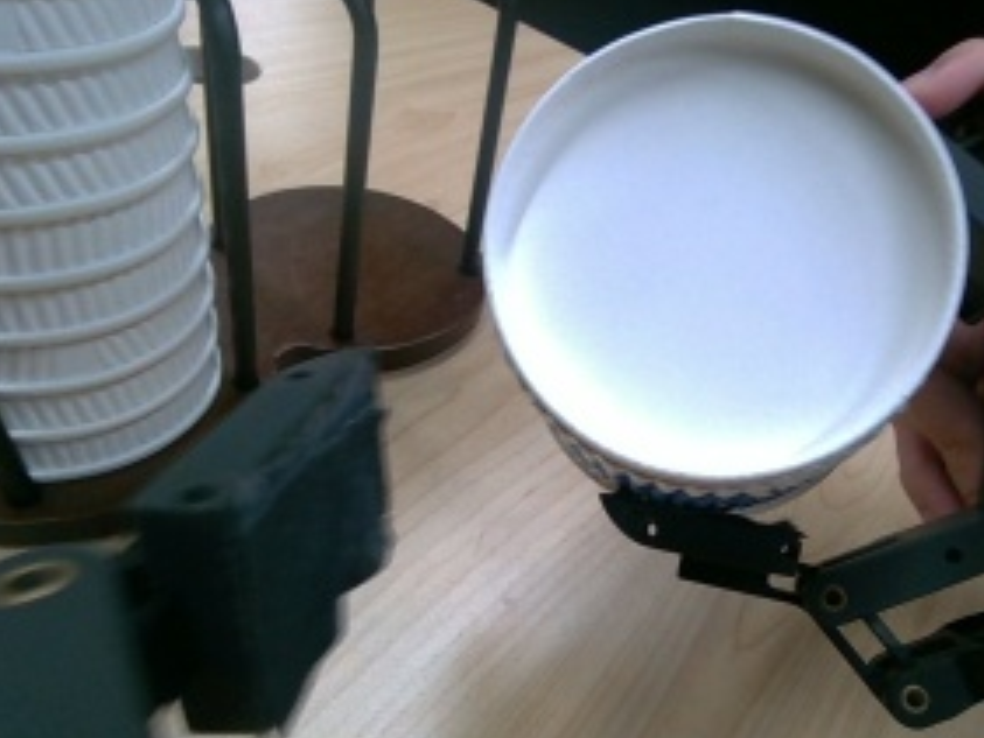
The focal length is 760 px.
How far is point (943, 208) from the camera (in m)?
0.09
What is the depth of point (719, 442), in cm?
9.3
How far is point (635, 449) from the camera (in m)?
0.09
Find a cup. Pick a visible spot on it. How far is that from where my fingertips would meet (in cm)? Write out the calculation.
Where the fingertips would meet: at (676, 391), depth ≈ 11.2 cm
Cup: at (726, 215), depth ≈ 9.7 cm
Ahead = object depth - fingertip depth = 9.7 - 11.2 = -1.5 cm
Right of the fingertips ≈ 0.5 cm
Down from the fingertips ≈ -2.3 cm
Distance = √(ahead² + right² + down²) = √((-1.5)² + 0.5² + (-2.3)²) = 2.8 cm
